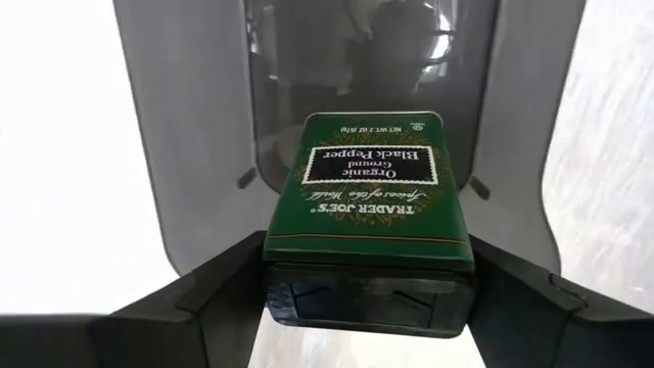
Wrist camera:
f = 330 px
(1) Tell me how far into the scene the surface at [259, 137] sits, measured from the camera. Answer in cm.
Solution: The surface at [259, 137] sits about 18.7cm away.
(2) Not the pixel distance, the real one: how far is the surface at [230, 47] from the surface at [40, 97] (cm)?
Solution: Around 12.3cm, point to point.
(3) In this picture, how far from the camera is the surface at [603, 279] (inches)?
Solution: Roughly 7.8in.
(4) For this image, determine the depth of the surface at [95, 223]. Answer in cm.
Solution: Around 22.3cm.
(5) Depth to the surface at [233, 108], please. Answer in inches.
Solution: Depth: 7.2in.
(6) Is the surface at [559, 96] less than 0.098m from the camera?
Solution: nope
